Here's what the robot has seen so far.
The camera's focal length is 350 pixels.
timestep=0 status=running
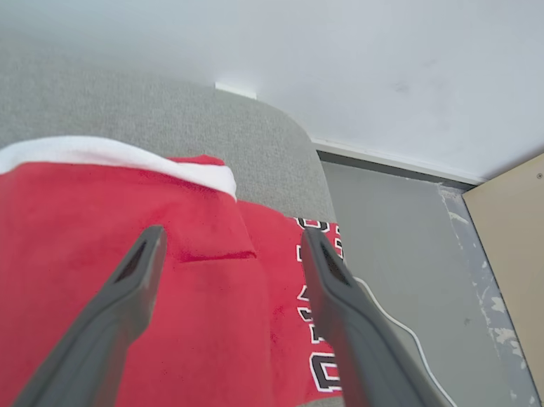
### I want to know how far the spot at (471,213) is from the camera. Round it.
About 121 cm.

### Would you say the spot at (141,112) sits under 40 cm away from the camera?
Yes.

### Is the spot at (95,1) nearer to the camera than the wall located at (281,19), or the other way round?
The spot at (95,1).

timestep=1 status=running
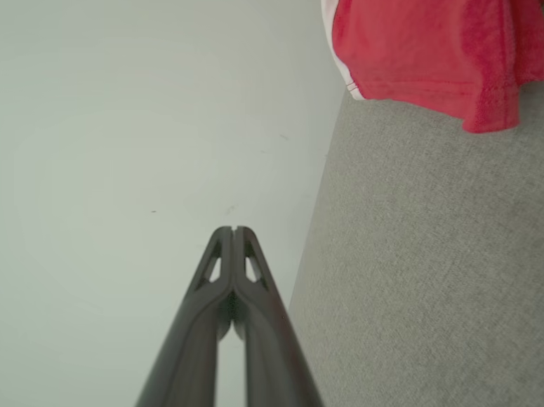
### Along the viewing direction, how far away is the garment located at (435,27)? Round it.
About 14 cm.

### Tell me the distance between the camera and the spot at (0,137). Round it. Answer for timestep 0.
About 21 cm.

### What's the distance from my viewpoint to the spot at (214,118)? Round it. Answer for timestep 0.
About 33 cm.

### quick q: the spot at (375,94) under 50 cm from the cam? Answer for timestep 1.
Yes.

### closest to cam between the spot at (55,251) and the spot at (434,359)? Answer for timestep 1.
The spot at (434,359).

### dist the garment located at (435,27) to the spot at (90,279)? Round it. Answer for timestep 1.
About 66 cm.

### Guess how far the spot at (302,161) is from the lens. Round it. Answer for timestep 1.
About 59 cm.

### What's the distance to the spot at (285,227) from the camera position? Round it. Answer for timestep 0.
About 28 cm.

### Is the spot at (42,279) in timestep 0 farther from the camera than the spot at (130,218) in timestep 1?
No.

